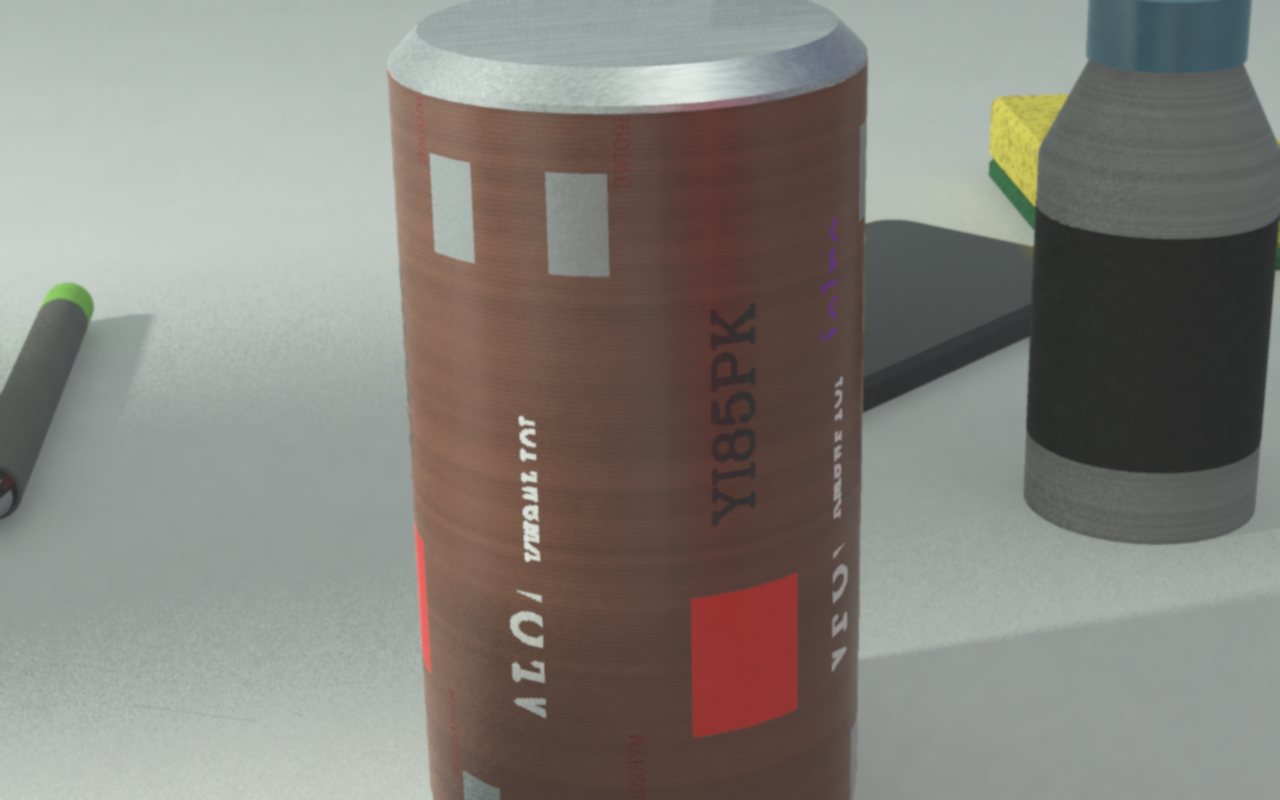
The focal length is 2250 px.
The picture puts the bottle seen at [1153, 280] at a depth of 17 in.
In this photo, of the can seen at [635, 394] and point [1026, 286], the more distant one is point [1026, 286].
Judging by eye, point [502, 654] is 12 in from the camera.
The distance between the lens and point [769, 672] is 12 in.
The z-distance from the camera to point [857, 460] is 13 in.
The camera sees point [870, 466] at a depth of 19 in.
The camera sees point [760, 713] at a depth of 12 in.
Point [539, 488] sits 12 in from the camera.
